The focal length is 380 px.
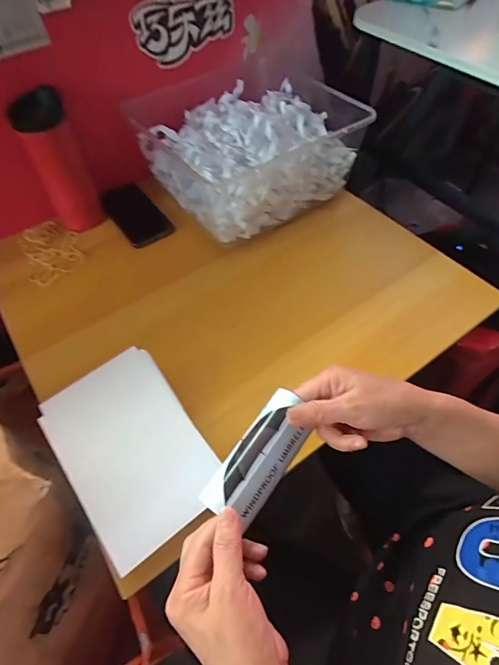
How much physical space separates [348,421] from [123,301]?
0.395 m

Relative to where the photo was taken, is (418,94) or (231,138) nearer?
(231,138)

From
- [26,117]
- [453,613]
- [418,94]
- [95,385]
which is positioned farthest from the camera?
[418,94]

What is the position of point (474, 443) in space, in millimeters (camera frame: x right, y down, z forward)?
(204, 100, 347)

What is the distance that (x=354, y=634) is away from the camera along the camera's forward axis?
0.366 m

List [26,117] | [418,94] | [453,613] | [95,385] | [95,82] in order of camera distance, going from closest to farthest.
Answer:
[453,613]
[95,385]
[26,117]
[95,82]
[418,94]

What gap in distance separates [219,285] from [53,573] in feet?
1.322

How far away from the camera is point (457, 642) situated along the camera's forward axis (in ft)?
0.729

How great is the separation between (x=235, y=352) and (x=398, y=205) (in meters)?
0.942

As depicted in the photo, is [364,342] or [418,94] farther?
[418,94]

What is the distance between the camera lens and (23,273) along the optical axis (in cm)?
60.0

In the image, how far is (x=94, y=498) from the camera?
37.4 centimetres

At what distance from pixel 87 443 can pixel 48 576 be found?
0.504 feet

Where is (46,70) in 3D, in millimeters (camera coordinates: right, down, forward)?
(-319, -410, 599)

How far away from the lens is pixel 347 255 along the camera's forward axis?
63.9 cm

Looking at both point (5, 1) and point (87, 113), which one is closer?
point (5, 1)

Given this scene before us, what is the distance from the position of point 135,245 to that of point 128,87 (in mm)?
263

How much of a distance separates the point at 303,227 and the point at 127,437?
0.428 metres

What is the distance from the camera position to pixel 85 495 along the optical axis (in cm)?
37.4

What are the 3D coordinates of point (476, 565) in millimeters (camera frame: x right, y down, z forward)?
(146, 150, 246)

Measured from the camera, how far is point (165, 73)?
0.613 metres

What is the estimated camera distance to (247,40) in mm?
672

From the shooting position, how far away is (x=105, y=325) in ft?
1.843
